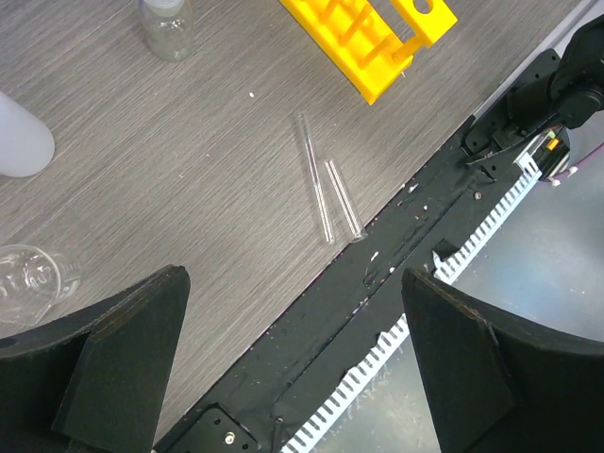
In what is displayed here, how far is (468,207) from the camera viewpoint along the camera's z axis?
0.46m

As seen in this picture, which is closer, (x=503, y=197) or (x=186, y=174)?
(x=186, y=174)

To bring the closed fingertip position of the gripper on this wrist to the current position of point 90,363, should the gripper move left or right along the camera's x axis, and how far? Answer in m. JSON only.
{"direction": "left", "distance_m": 0.043}

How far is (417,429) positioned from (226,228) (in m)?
0.32

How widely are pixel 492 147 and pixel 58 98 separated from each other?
0.48 meters

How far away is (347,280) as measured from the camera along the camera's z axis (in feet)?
1.36

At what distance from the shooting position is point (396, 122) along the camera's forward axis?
0.44 m

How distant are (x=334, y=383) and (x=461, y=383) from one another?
0.34 m

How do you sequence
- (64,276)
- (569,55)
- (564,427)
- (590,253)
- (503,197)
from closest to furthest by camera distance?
(564,427)
(64,276)
(569,55)
(503,197)
(590,253)

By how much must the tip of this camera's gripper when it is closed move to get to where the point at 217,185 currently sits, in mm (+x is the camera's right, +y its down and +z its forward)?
(-84, -62, 231)

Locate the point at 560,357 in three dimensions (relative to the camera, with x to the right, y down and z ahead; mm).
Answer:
(43, 22, 61)

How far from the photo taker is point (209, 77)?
1.249 ft

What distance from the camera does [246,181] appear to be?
1.275ft

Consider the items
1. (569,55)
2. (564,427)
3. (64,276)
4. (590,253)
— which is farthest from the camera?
(590,253)

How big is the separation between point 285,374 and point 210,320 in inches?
3.89

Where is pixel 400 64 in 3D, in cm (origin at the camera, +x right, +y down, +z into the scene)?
(11.2, -18.8, 42.3)

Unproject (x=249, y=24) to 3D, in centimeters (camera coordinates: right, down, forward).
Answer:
(-5.7, -21.9, 39.3)

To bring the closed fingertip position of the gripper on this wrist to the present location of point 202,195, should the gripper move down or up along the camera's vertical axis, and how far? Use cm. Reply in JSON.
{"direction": "up", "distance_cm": 5.1}

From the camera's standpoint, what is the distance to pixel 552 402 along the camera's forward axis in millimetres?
63

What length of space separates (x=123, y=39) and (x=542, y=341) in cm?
41.9

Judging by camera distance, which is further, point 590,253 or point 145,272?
point 590,253

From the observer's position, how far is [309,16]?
1.310ft

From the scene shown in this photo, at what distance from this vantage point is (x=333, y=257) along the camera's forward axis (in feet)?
1.35

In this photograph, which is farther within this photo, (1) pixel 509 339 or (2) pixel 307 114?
(2) pixel 307 114

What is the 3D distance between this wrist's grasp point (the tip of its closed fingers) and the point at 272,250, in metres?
0.25

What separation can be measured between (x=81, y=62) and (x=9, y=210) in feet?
0.50

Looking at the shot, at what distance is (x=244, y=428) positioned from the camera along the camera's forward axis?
379 millimetres
